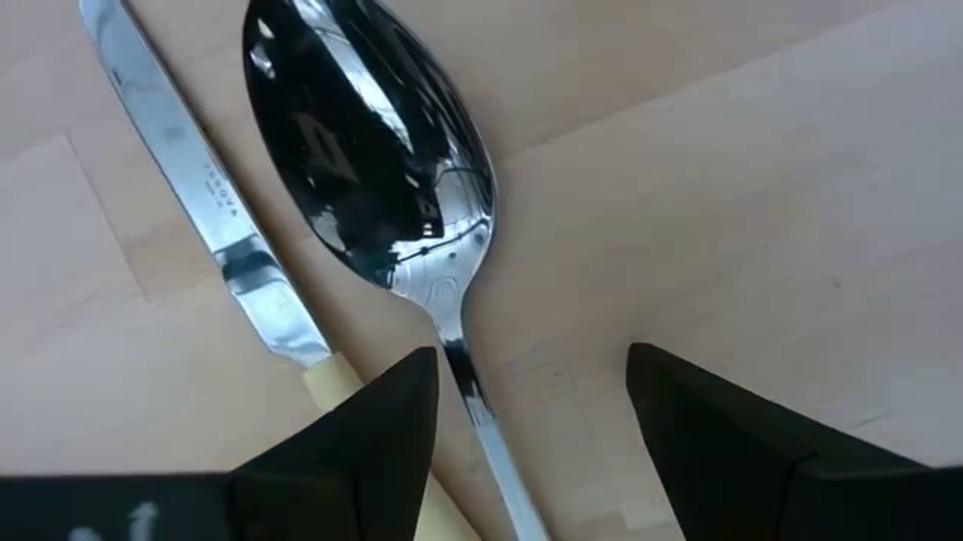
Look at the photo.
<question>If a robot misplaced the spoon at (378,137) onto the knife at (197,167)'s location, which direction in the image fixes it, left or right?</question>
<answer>right</answer>
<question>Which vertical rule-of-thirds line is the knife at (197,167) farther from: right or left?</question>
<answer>right</answer>
